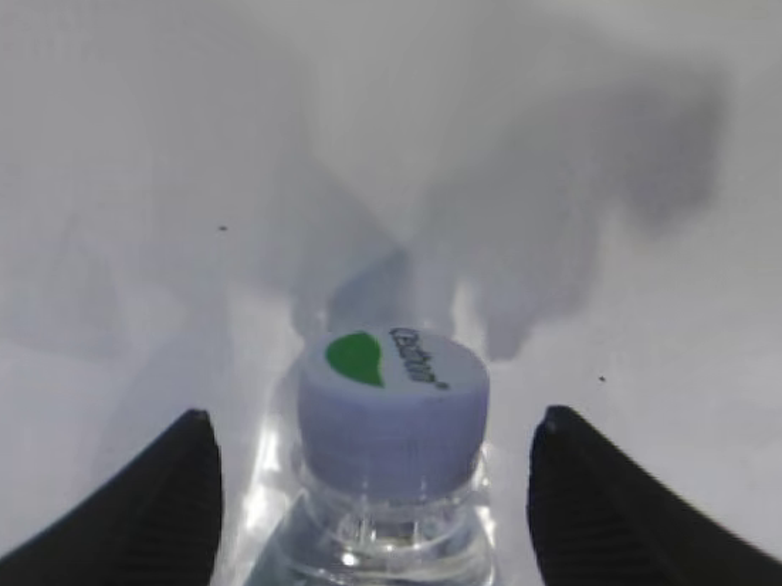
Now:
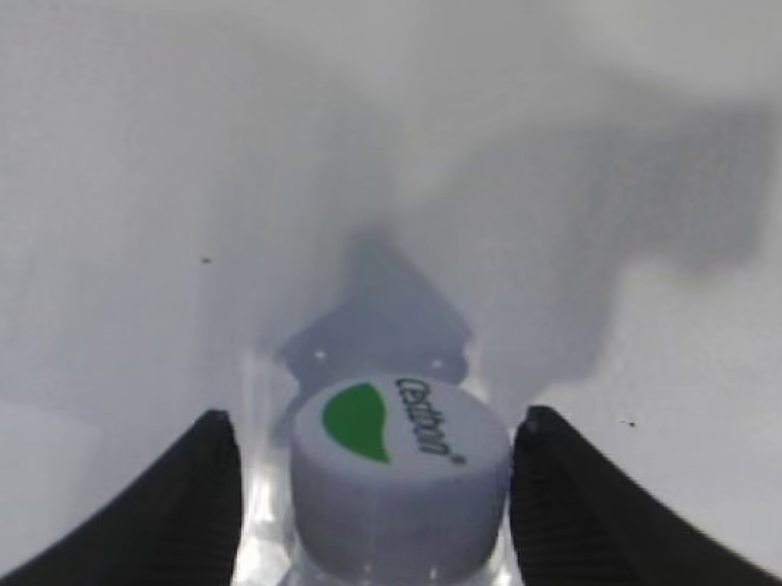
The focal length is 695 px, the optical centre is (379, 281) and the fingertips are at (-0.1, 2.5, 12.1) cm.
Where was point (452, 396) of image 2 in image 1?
[438, 342]
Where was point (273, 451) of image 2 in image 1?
[279, 406]
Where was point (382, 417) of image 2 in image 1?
[378, 355]
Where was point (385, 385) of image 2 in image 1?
[380, 333]
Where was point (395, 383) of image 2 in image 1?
[389, 333]
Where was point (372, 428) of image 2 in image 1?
[369, 362]
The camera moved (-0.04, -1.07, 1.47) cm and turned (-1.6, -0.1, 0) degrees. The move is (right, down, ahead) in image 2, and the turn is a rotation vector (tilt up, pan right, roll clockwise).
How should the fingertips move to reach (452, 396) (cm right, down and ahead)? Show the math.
Match in image 1: (438, 342)
Lens distortion: small
Corrected for the turn = (438, 342) rotated by (1.6, 0.1, 0) degrees = (439, 322)
Disparity in y = 322 − 396 = -74 px
Pixels from centre = 322 − 281 = 41 px
Depth = (focal length × move down − pixels from centre × move ahead) ÷ disparity = (695 × (-1.07) − 41 × 1.47) ÷ (-74) = (-743.65 − 60.27) ÷ (-74) = -803.92 ÷ (-74) = 10.9 cm
Right of the camera = (x − centre x) × depth ÷ focal length = (452 − 379) × 10.9 ÷ 695 = 1.1 cm
Down from the camera = (y − centre y) × depth ÷ focal length = (396 − 281) × 10.9 ÷ 695 = 1.8 cm
From the fingertips = (right, down, depth) − fingertips = (1.1, 1.8, 10.9) − (-0.1, 2.5, 12.1) = (1.2, -0.7, -1.2) cm
Between the fingers? maybe
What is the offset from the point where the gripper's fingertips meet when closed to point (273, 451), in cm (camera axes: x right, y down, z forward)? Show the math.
Match in image 1: (279, 406)
Lens distortion: small
Corrected for the turn = (279, 406) rotated by (1.6, 0.1, 0) degrees = (281, 386)
Disparity in y = 386 − 451 = -65 px
Pixels from centre = 386 − 281 = 105 px
Depth = (focal length × move down − pixels from centre × move ahead) ÷ disparity = (695 × (-1.07) − 105 × 1.47) ÷ (-65) = (-743.65 − 154.35) ÷ (-65) = -898 ÷ (-65) = 13.8 cm
Right of the camera = (x − centre x) × depth ÷ focal length = (273 − 379) × 13.8 ÷ 695 = -2.1 cm
Down from the camera = (y − centre y) × depth ÷ focal length = (451 − 281) × 13.8 ÷ 695 = 3.4 cm
From the fingertips = (right, down, depth) − fingertips = (-2.1, 3.4, 13.8) − (-0.1, 2.5, 12.1) = (-2.0, 0.9, 1.7) cm
Between the fingers? maybe
